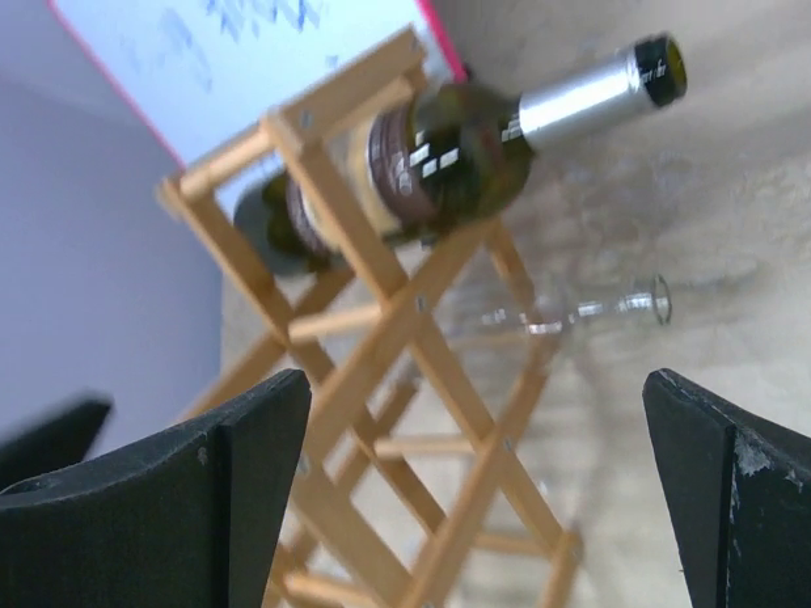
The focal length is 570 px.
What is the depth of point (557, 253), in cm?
43.2
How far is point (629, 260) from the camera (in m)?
0.40
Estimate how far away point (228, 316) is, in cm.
73.7
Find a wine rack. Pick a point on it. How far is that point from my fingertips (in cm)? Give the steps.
Where the fingertips would meet: pixel (476, 382), depth ≈ 15.0 cm
Wine rack: pixel (396, 590), depth ≈ 26.5 cm
Forward = object depth − fingertip depth = 26.5 − 15.0 = 11.5 cm
Right of the fingertips ≈ -3.9 cm
Down from the fingertips ≈ 10.9 cm
Distance = √(forward² + right² + down²) = √(11.5² + (-3.9)² + 10.9²) = 16.3 cm
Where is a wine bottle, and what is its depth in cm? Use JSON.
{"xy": [435, 160], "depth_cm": 27.5}
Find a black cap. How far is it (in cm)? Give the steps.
Location: (658, 55)
Edges: (652, 36), (672, 101)
Span in the image = √((672 − 652)² + (101 − 36)²) = 68 px
True span ≈ 2.7 cm
Distance = focal length × true span / span in the image = 570 × 2.7 / 68 = 22.6 cm
